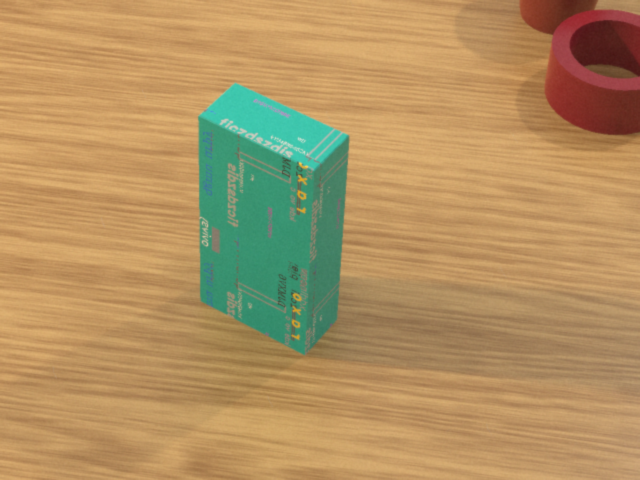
Of pixel [355, 199] and the box located at [271, 216], which sits deeper in the scene?
pixel [355, 199]

Of pixel [277, 241] and pixel [624, 95], which sits deeper in the scene?
pixel [624, 95]

Can you tell if pixel [241, 153] is more than 2 meters away from the camera? Yes or no?
no

How far does pixel [25, 232] lie from the point of view of this shot, in metres? Roughly is fine.
1.4 meters

